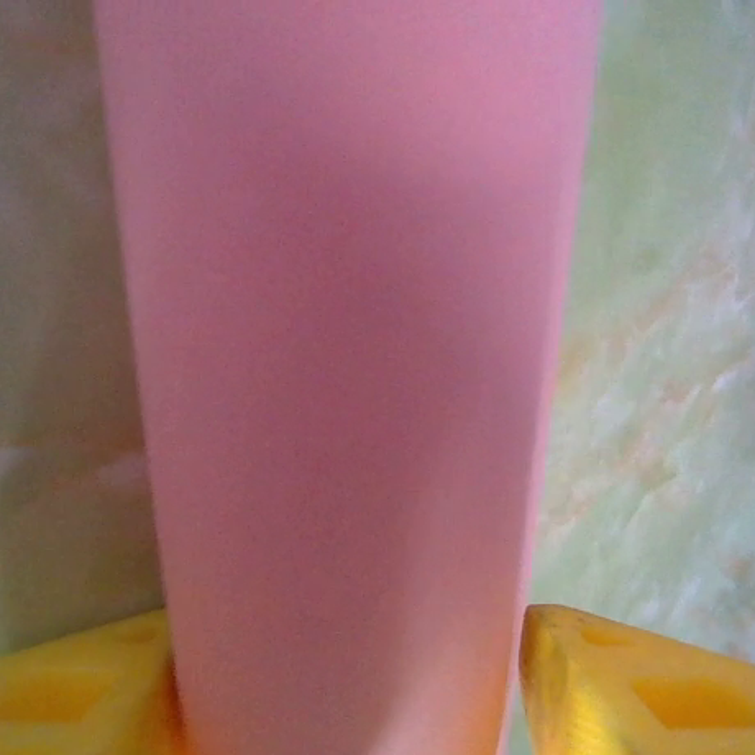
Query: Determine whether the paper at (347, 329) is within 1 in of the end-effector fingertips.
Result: nope
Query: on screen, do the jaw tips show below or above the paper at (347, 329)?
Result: below
